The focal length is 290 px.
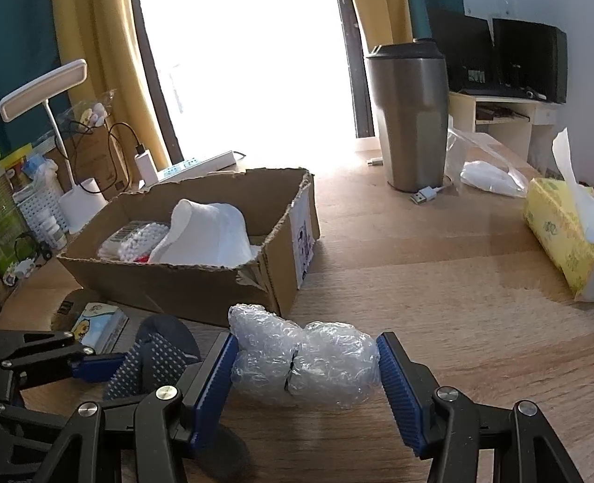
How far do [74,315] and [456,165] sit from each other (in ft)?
1.386

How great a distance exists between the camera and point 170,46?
95.7 centimetres

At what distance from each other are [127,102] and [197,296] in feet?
2.023

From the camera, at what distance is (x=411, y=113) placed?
0.810 ft

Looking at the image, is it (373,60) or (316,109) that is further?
(316,109)

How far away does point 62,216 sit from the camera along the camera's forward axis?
0.448m

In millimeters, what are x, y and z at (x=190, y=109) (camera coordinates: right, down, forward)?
(-489, -609, 1158)

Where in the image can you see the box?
(199,277)

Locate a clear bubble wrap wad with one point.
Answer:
[305, 362]

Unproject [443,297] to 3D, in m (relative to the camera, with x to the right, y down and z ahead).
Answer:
(0.103, 0.038, 0.182)

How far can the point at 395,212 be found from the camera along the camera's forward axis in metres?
0.278

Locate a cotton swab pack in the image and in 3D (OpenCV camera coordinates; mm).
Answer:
[133, 240], at (-172, -3, 268)

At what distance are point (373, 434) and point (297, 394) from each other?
0.061m

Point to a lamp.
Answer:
[45, 91]

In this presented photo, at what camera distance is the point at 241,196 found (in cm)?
26.8

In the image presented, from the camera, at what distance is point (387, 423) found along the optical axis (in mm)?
123

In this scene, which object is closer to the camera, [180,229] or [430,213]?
[180,229]

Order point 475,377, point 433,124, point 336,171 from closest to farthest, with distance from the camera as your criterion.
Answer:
point 475,377, point 433,124, point 336,171

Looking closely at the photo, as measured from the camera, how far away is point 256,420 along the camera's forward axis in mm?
140

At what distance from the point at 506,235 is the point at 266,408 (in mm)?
245

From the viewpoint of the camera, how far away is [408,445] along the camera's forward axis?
64 millimetres

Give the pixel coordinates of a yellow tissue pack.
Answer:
(581, 242)

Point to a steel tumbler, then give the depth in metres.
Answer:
(408, 114), 0.249 metres
